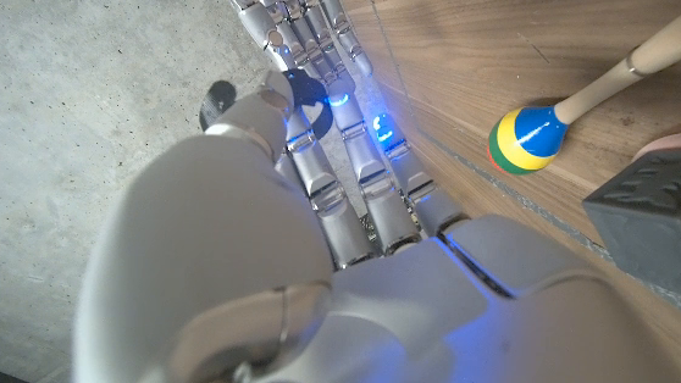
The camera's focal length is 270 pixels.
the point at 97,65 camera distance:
66 cm
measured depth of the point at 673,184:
14 cm
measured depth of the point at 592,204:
16 cm
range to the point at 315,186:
12 cm
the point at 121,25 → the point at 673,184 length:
90 cm
